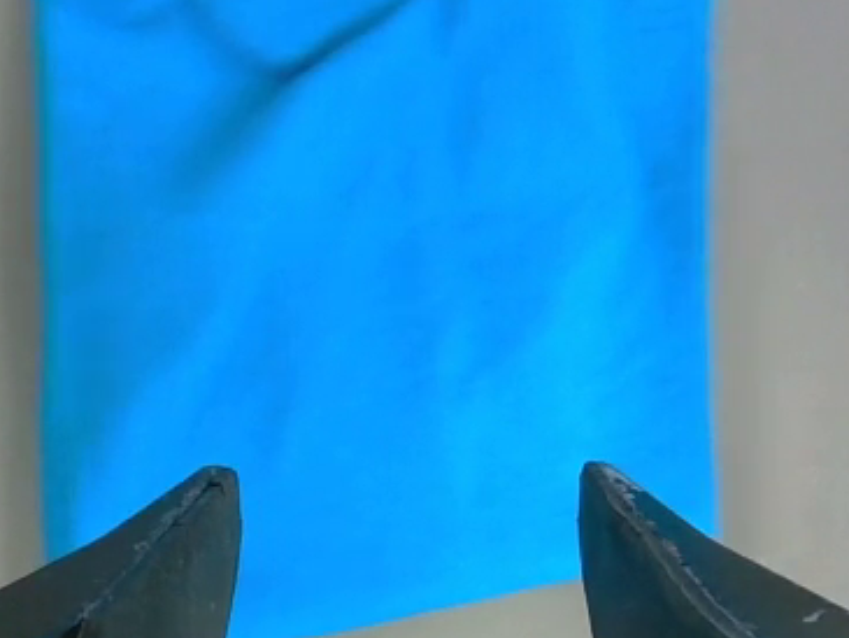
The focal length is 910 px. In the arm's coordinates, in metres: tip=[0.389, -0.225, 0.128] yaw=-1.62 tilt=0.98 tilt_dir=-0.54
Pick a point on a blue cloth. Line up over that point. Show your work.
Blue cloth: at (375, 66)
Going straight down, the gripper lands at: (205, 437)
Offset right in the image ≈ 0.046 m
Offset up in the image ≈ 0.095 m
Image right, in the arm's axes = (cos(yaw), sin(yaw)) = (cos(-1.62), sin(-1.62)) = (-0.049, -0.999)
Image up, in the arm's axes = (-sin(yaw), cos(yaw)) = (0.999, -0.049)
Move = offset right × image right + offset up × image up = 0.046 × (-0.049, -0.999) + 0.095 × (0.999, -0.049) = (0.093, -0.051) m
New position = tip + move = (0.389, -0.225) + (0.093, -0.051) = (0.482, -0.276) m
Length of the move = √(0.093² + (-0.051)²) = 0.106 m
Lined up before the move (within 0.02 m)? 0.106 ≥ 0.02, so no
